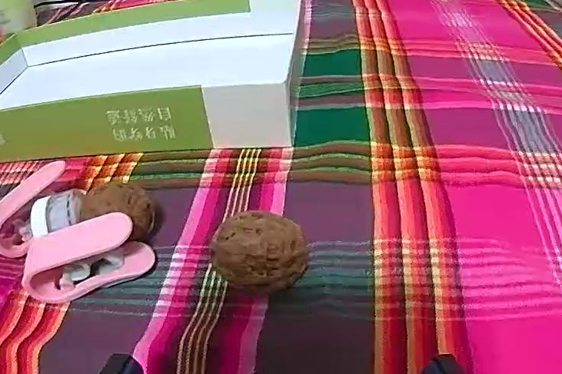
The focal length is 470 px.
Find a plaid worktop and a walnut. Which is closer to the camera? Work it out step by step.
Plaid worktop: at (551, 203), depth: about 17.8 cm
Walnut: at (259, 253), depth: about 15.0 cm
Compare the depths: 15.0 < 17.8
Closer to the camera: walnut
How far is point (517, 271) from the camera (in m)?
0.155
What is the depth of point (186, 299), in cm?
16.3
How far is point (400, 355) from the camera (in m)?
0.139
